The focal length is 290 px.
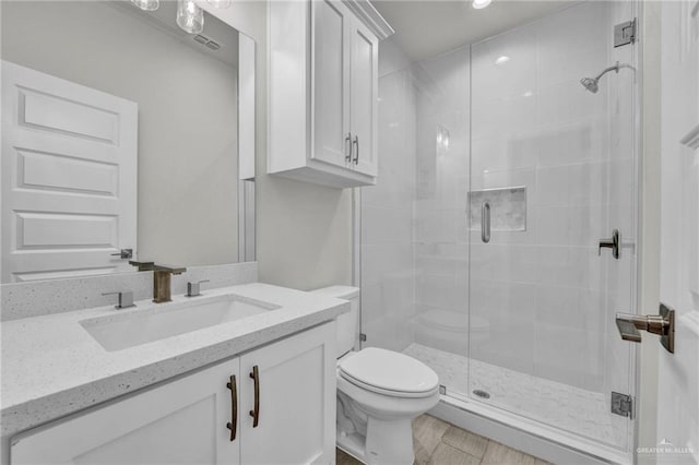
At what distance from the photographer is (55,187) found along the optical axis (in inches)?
34.3

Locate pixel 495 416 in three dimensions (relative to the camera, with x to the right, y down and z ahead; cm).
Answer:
(80, 100, 161)

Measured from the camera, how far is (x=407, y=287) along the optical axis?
2.45 meters

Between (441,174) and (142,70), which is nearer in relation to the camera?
(142,70)

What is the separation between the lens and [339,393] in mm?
1509

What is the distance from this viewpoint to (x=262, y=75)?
4.80ft

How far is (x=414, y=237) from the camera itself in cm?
251

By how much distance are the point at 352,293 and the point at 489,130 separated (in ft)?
5.40

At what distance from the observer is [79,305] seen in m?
0.91

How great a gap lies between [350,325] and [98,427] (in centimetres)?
119

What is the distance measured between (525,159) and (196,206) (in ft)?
7.11

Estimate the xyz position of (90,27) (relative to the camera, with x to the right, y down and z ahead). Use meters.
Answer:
(-0.83, -0.66, 0.95)

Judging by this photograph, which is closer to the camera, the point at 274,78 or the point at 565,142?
the point at 274,78

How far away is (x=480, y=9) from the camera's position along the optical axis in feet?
6.48

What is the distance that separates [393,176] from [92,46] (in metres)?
1.79

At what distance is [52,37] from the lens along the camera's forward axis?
88 cm

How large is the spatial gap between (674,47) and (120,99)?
1416 millimetres

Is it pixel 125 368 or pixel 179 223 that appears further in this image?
pixel 179 223

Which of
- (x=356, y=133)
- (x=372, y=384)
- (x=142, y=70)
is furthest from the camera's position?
(x=356, y=133)

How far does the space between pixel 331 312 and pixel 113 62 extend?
1107mm

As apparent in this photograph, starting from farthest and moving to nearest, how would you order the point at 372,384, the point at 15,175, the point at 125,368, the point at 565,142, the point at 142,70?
the point at 565,142, the point at 372,384, the point at 142,70, the point at 15,175, the point at 125,368

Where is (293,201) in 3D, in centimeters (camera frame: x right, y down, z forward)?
(-30, -17, 159)

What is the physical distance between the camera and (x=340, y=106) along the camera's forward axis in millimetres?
1415
